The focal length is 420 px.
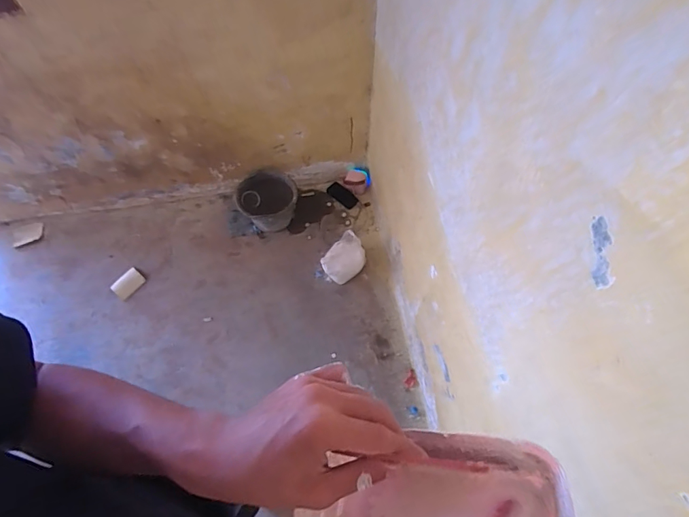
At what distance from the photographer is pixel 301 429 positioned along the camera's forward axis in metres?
0.260

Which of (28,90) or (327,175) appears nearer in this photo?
(28,90)

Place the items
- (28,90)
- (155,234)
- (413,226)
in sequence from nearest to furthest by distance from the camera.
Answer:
(413,226), (28,90), (155,234)

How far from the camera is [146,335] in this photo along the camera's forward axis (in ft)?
5.529

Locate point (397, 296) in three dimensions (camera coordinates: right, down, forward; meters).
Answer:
(0.208, 0.152, 1.652)

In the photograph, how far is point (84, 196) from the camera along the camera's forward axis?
74.17 inches

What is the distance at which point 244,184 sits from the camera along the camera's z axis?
6.083 feet

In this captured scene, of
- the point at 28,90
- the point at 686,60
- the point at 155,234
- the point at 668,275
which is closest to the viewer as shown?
the point at 686,60

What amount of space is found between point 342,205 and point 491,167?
1310mm

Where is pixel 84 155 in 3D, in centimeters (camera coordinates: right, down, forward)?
(-104.1, -41.2, 167.2)

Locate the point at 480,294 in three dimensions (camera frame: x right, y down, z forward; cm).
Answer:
(26.5, 7.0, 81.5)

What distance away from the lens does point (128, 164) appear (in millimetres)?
1753

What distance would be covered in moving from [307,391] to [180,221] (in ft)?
5.895

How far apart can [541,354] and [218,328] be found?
4.404ft

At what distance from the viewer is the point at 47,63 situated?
4.345 feet

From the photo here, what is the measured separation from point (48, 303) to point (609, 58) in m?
2.110

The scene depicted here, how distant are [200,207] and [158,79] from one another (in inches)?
25.48

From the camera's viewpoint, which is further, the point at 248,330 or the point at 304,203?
the point at 304,203

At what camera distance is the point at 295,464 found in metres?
0.260

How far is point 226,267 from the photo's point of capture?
178.5 cm

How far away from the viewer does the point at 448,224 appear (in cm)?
93.0

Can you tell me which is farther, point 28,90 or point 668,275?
point 28,90

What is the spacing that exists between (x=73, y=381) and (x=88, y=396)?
0.089 feet
